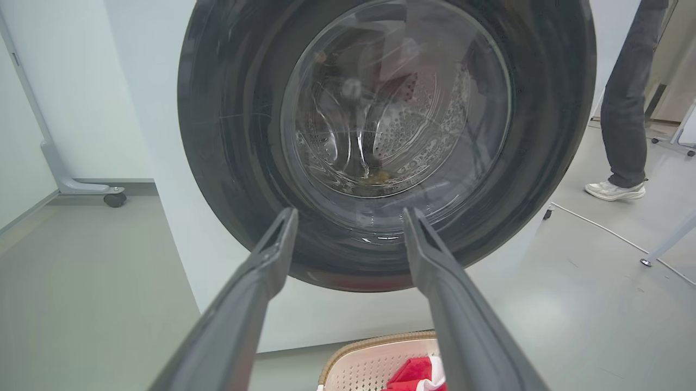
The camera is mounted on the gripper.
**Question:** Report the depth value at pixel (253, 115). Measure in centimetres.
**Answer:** 29.2 centimetres

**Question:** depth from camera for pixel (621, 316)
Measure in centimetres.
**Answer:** 79.3 centimetres

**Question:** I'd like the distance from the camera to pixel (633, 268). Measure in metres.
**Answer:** 1.008 metres

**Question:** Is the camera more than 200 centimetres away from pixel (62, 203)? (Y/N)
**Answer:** N

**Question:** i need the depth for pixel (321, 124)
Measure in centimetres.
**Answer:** 35.7 centimetres

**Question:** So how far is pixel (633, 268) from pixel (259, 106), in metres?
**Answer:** 1.467 metres

